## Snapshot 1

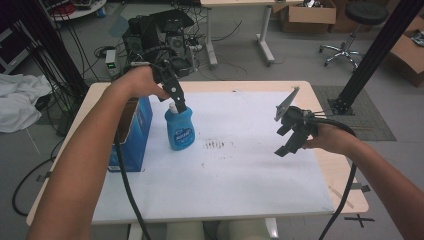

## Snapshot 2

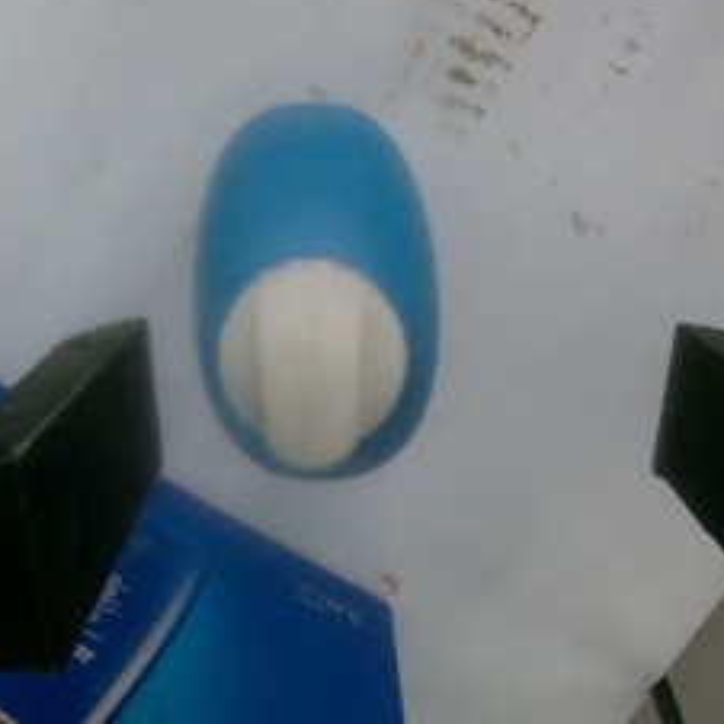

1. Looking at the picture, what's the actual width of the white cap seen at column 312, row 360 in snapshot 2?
3.3 centimetres
